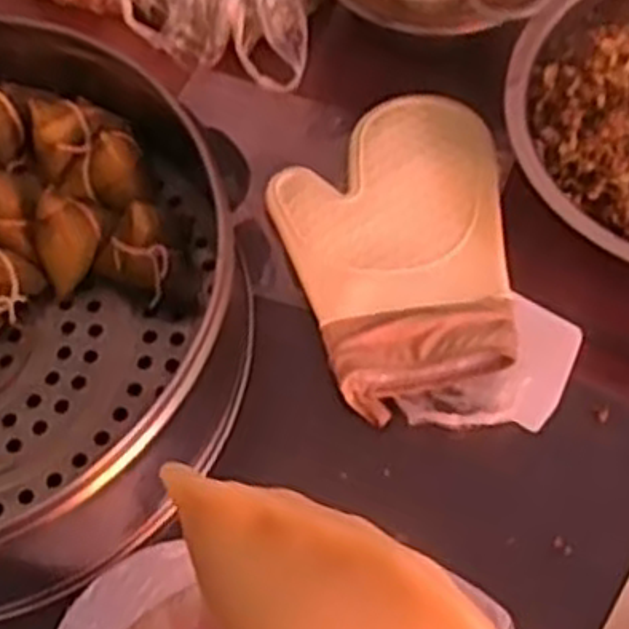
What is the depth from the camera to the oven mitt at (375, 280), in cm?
81.5
